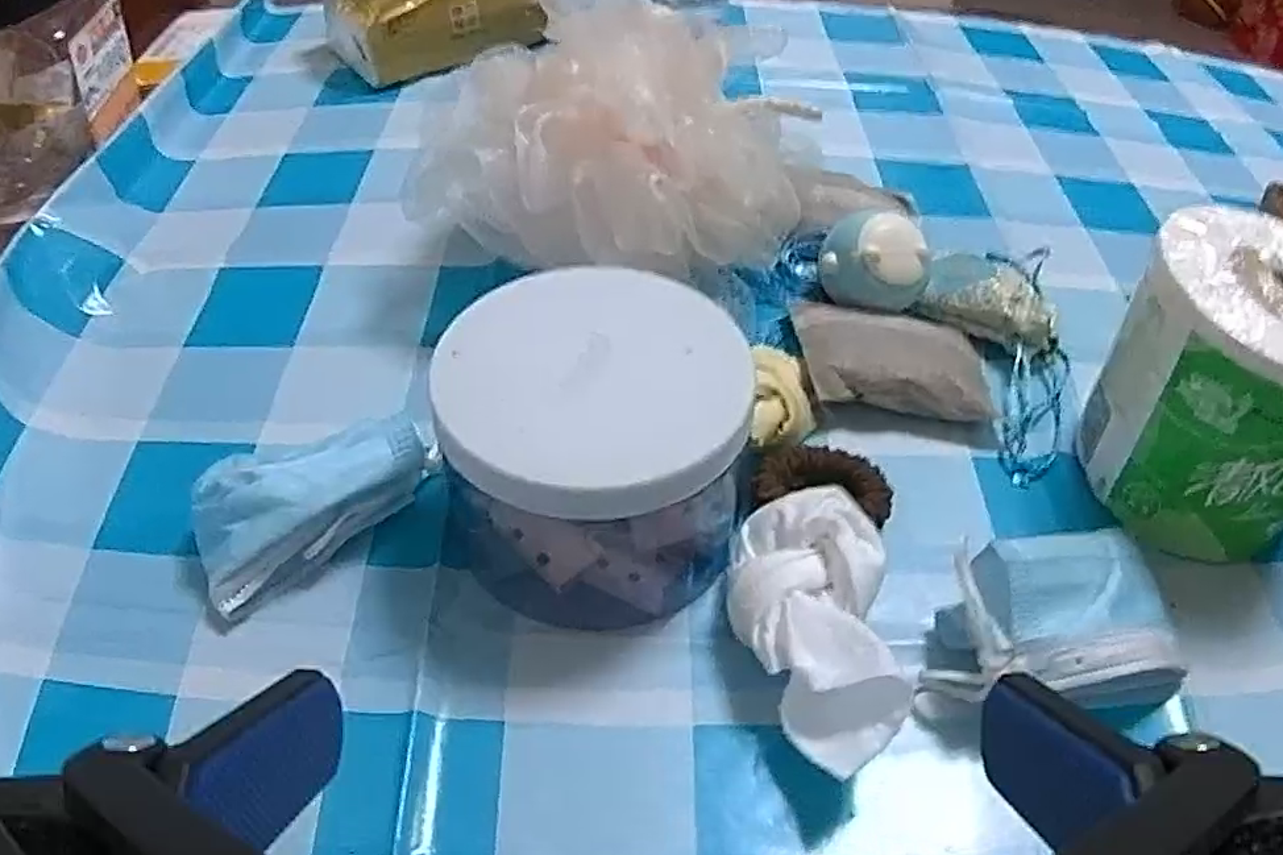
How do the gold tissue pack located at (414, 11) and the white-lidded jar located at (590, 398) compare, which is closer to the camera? The white-lidded jar.
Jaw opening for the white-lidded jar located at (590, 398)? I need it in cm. 8.7 centimetres.
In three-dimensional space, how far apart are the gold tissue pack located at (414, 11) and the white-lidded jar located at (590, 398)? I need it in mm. 387 millimetres.
